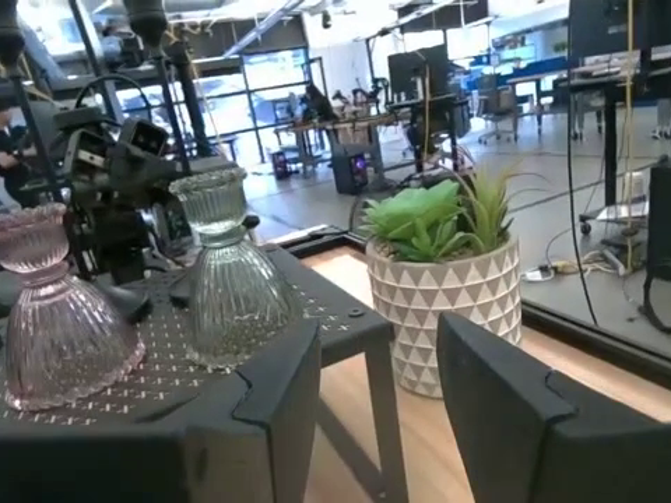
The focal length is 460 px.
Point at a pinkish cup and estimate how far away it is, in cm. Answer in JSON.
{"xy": [44, 302], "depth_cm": 22.6}
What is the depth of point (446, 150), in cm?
509.2
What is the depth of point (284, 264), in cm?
36.9
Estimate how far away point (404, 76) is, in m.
4.756
